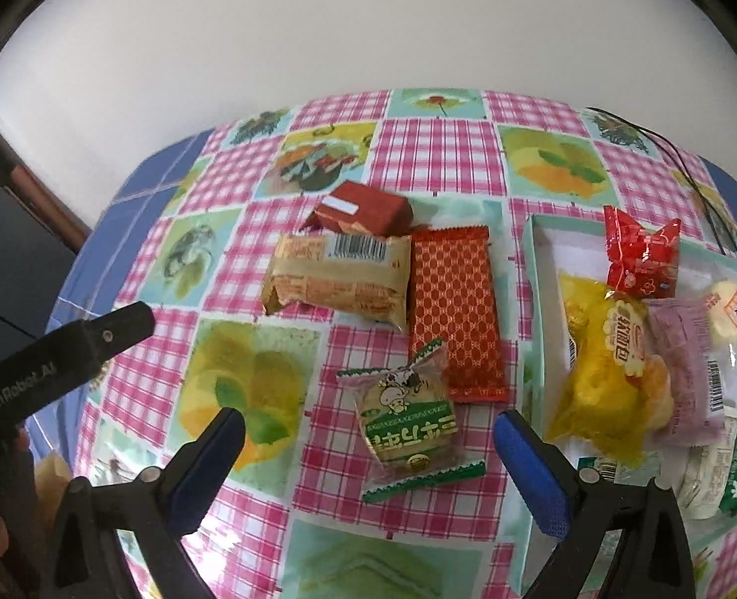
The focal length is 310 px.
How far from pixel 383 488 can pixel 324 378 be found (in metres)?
0.078

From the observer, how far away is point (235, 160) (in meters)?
0.342

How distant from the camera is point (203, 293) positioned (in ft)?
0.804

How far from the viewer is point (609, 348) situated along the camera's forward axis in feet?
0.352

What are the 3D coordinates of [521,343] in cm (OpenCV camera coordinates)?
(9.5, 2.6, 17.2)

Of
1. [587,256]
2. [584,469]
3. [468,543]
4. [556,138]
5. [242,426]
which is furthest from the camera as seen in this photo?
[556,138]

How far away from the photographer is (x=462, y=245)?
0.650 ft

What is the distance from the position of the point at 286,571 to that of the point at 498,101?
0.494 m

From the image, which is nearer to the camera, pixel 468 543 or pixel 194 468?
pixel 194 468

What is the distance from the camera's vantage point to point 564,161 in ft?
0.760

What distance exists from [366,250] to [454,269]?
0.058m

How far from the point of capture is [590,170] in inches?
8.72

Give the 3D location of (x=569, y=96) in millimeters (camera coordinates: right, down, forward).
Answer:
(270, -283, 277)

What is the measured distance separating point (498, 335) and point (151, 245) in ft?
1.273

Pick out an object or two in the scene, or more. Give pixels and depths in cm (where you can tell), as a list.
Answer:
- yellow bun bag (601, 349): 11.0 cm
- purple packet (685, 364)
- bench (282, 497): 15.2 cm
- red crinkled packet (643, 255)

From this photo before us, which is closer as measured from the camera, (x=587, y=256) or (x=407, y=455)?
(x=407, y=455)

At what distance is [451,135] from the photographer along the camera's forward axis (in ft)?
0.893

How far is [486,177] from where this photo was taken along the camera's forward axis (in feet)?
0.776
